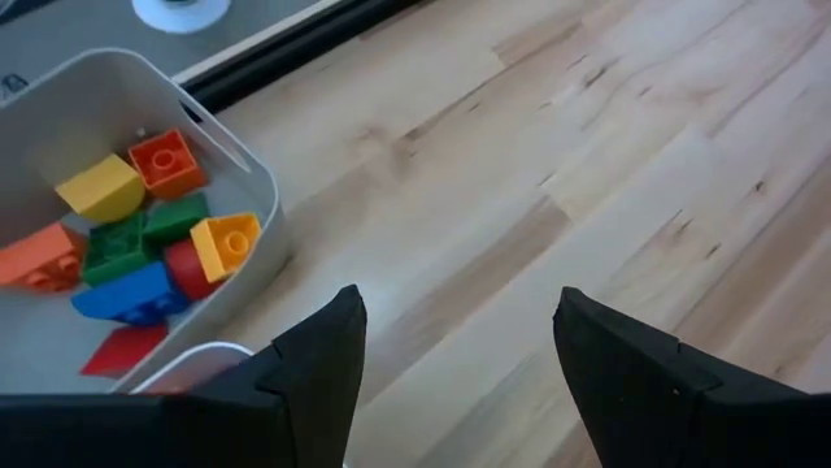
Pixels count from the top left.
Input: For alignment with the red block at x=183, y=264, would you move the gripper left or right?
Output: Left.
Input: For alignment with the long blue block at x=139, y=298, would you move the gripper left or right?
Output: Left.
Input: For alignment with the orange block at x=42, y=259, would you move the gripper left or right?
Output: Left.
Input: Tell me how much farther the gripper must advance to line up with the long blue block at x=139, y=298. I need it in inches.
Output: 4.1 inches.
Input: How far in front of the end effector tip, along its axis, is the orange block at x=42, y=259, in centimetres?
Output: 11.2 centimetres.
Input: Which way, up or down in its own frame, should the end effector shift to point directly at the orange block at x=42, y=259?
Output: Down.
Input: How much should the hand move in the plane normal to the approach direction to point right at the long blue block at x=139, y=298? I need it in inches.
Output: 6.4 inches left and 2.1 inches down.
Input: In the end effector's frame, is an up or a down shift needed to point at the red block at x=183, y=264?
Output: Down.
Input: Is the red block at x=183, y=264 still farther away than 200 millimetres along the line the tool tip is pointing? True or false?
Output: False.
